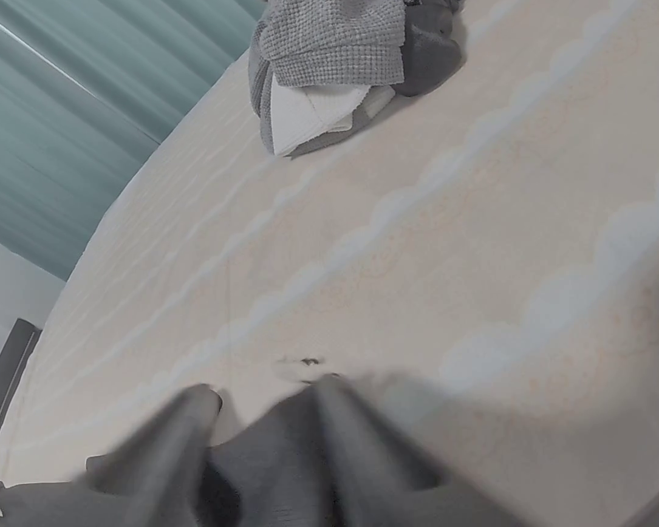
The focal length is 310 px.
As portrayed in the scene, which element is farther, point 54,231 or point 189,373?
point 54,231

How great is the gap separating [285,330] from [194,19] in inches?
57.87

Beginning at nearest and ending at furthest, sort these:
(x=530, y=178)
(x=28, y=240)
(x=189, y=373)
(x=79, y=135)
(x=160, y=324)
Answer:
(x=530, y=178) → (x=189, y=373) → (x=160, y=324) → (x=79, y=135) → (x=28, y=240)

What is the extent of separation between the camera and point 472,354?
0.325 feet

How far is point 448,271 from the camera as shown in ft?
0.387

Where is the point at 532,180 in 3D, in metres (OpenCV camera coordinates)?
(0.078, -0.029, 0.111)

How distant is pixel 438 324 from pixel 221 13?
148.5 cm

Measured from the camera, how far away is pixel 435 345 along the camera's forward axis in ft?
0.354

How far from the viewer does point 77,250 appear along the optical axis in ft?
6.000

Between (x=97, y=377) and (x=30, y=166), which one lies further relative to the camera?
(x=30, y=166)

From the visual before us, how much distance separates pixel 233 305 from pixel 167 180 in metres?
0.486

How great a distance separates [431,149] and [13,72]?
1.951 metres

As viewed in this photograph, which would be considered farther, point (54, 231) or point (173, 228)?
point (54, 231)

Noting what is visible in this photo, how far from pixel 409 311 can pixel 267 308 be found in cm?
8.1

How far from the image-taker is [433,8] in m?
0.154

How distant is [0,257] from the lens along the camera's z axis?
5.191ft

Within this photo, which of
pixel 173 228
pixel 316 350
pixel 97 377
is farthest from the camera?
pixel 173 228

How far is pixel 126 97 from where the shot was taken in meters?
1.185

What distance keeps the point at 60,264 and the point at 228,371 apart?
8.733 feet

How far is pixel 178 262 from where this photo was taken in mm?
288

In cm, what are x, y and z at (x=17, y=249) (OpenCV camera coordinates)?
(-236.6, -2.7, 168.2)

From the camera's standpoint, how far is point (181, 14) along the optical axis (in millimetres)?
984

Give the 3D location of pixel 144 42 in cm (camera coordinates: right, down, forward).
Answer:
(-78.4, -98.2, 102.3)
